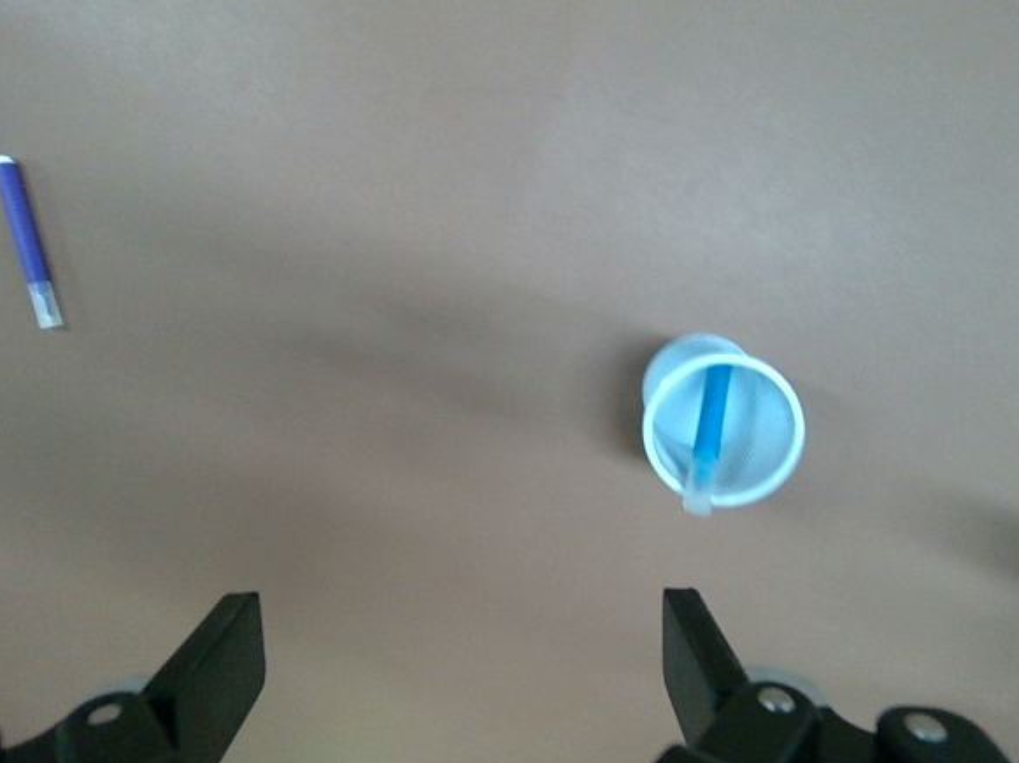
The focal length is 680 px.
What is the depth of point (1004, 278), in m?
0.44
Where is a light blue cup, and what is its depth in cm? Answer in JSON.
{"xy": [762, 428], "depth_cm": 44.1}
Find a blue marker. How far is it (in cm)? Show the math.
Position in the image: (6, 171)
Opposite edges: (2, 156), (51, 326)
Span in pixels = √((51 − 2)² + (326 − 156)²) = 177 px
Actual span ≈ 13.1 cm
Depth = focal length × actual span ÷ span in pixels = 680 × 13.1 ÷ 177 = 50.3 cm
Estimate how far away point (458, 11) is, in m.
0.46
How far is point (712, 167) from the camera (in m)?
0.45
